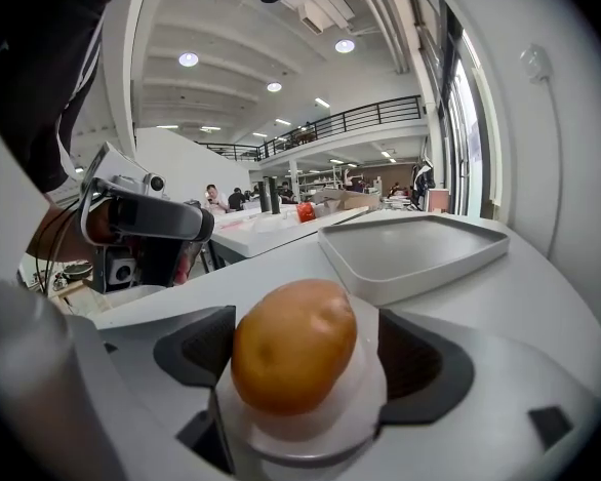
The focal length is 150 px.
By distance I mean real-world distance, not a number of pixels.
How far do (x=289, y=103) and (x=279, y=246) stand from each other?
22.046 feet

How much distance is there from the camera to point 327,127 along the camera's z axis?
4812mm

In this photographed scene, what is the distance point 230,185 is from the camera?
16.086 ft

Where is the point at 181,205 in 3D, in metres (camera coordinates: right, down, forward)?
(-0.089, -0.025, 0.096)

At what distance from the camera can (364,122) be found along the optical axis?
4.061m

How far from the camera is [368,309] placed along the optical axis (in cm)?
14.4

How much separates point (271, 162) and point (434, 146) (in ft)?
19.831

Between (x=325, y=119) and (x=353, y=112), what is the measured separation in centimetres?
105.4

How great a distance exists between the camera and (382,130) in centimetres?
392.7

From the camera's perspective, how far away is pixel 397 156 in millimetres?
5333

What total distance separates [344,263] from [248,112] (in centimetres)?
781.8

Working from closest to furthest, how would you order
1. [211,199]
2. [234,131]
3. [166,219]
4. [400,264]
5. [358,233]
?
[166,219], [400,264], [358,233], [211,199], [234,131]

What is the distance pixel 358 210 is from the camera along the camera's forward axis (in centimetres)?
67.6

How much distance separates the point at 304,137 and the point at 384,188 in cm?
398.6

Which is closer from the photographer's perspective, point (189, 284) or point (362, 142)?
point (189, 284)

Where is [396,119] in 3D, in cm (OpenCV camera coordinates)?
(308.0, -384.4, 363.3)

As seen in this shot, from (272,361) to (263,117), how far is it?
7.486 m

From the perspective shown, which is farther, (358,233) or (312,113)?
(312,113)

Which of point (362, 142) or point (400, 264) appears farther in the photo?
point (362, 142)

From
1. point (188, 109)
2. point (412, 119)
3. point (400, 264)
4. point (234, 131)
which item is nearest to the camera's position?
point (400, 264)

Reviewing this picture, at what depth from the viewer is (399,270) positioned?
19.4 centimetres

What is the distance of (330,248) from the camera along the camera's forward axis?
25.8 cm

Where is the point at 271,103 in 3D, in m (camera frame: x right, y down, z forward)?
(-1.164, -5.388, 4.737)
